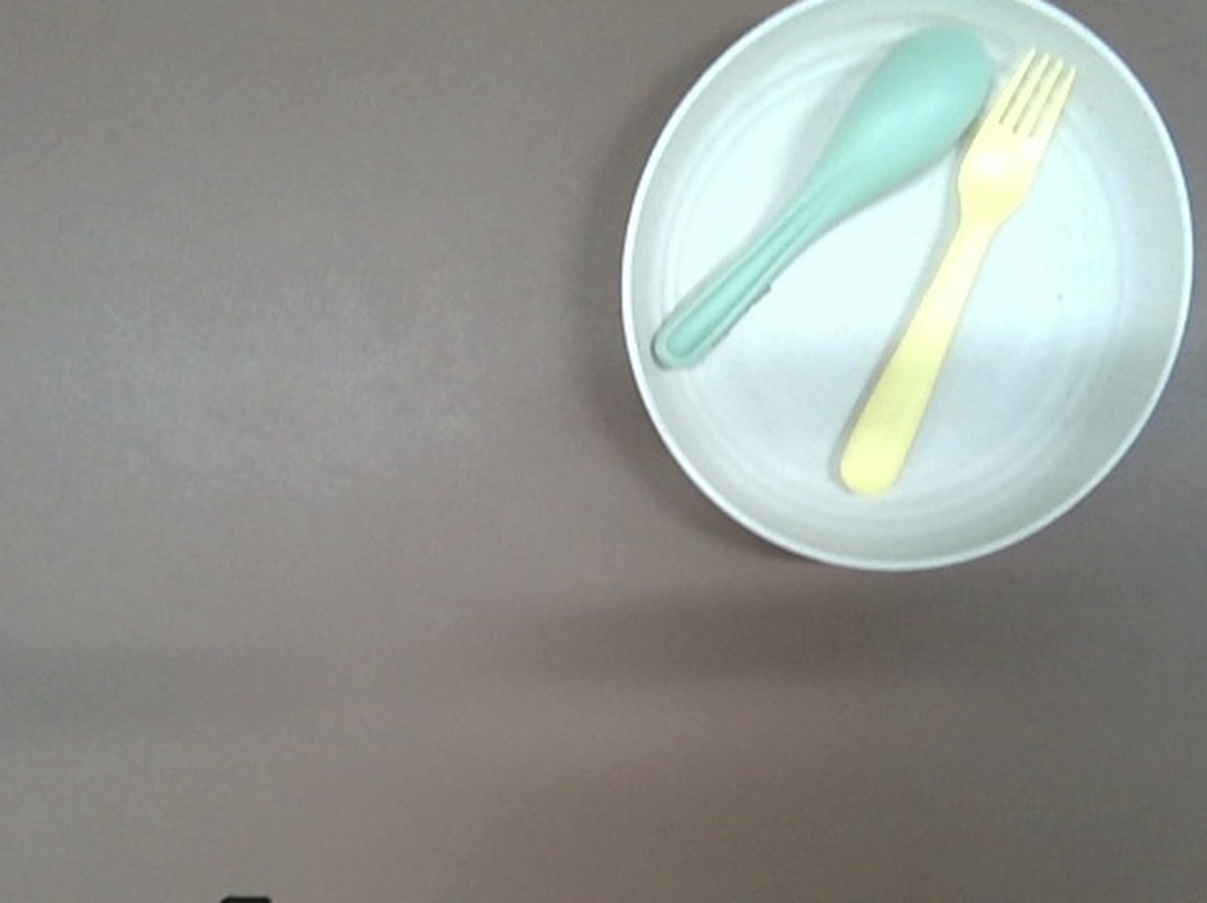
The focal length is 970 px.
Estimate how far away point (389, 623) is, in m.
0.379
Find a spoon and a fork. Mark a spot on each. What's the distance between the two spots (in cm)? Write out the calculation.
Spoon: pixel (924, 93), depth ≈ 32.4 cm
Fork: pixel (1001, 160), depth ≈ 34.3 cm
Gap in the image plane ≈ 3.6 cm
Depth gap = 34.3 - 32.4 = 1.9 cm
Total distance = sqrt(gap in the image plane^2 + depth gap^2) = sqrt(3.6^2 + 1.9^2) = 4.1 cm
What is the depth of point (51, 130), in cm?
34.1
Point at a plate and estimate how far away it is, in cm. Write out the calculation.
Pixel: (1068, 337)
Edge pixels: (623, 278), (1190, 278)
Span in the image = 1190 - 623 = 567 px
Actual span ≈ 20.1 cm
Distance = focal length * actual span / span in the image = 970 * 20.1 / 567 = 34.4 cm
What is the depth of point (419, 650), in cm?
38.1
